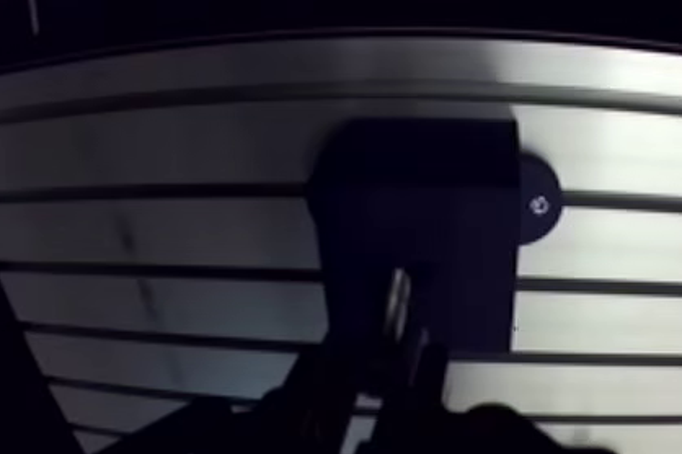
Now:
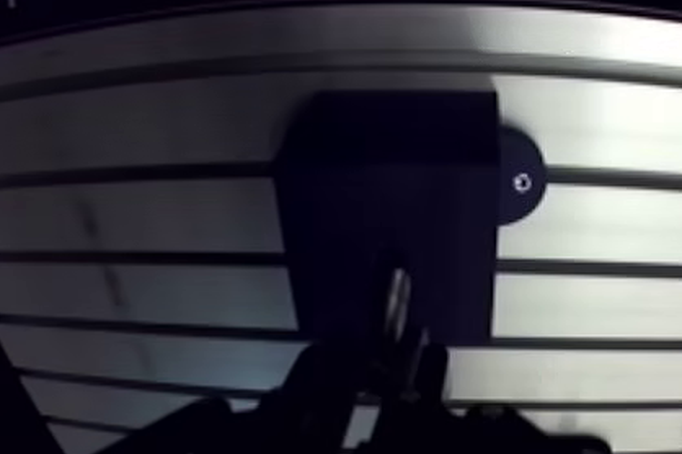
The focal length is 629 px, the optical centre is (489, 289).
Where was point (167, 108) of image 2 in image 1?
[205, 131]
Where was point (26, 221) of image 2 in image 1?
[65, 234]
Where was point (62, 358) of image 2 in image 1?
[94, 367]
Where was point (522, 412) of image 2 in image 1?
[538, 424]
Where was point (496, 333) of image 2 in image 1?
[516, 348]
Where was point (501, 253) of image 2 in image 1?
[521, 272]
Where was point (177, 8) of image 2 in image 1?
[216, 37]
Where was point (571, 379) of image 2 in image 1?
[585, 393]
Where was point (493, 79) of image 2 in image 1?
[513, 108]
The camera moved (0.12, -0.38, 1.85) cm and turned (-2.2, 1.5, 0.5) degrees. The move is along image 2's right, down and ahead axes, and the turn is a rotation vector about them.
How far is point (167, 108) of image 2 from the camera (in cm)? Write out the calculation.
Match in image 1: (205, 131)
Lens distortion: too large to triangulate
Depth ≈ 24.5 cm
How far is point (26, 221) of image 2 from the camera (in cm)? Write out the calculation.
Match in image 1: (65, 234)
Lens distortion: too large to triangulate
Depth ≈ 27.6 cm
